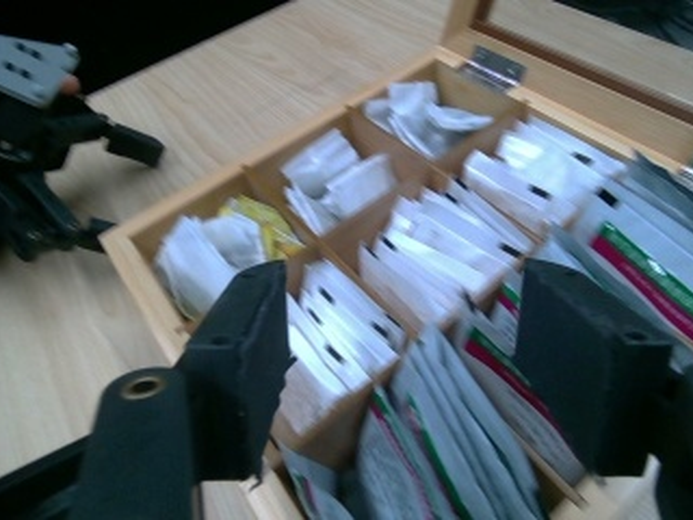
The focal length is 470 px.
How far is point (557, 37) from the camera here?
0.410 m

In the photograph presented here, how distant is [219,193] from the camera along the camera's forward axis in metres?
0.248

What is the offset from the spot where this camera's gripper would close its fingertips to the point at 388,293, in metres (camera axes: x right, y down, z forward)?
(0.005, 0.008, 0.089)

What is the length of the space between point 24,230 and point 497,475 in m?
0.273

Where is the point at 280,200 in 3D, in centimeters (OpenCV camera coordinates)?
(-3.2, -2.9, 23.4)

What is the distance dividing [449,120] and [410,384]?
0.151 m

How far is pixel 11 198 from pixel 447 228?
0.244 meters

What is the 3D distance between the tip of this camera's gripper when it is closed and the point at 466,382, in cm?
5.5

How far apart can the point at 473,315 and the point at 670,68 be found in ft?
1.108

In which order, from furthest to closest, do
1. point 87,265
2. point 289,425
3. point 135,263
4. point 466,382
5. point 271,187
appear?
point 87,265 → point 271,187 → point 135,263 → point 289,425 → point 466,382

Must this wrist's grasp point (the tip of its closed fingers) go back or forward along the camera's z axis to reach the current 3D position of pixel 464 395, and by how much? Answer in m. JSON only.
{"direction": "forward", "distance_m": 0.037}

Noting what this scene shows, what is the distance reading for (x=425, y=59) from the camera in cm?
28.9

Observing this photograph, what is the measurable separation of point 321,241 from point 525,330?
0.415 feet

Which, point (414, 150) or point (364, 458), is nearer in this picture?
point (364, 458)

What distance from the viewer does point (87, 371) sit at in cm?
27.8

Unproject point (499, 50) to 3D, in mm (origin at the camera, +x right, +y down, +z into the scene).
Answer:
(88, -120, 267)

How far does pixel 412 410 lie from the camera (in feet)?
0.517

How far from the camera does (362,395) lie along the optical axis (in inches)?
6.70

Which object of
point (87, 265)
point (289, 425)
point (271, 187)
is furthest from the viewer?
point (87, 265)

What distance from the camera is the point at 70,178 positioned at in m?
0.392

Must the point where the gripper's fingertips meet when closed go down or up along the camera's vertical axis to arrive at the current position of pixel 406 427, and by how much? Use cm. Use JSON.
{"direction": "down", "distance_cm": 5.1}

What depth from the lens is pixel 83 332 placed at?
0.296 meters

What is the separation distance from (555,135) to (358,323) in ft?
0.475

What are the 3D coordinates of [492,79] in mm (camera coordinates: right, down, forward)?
(85, -105, 269)

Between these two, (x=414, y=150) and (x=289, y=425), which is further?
(x=414, y=150)

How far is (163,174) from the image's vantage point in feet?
1.240

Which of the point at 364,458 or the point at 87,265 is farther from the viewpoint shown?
the point at 87,265
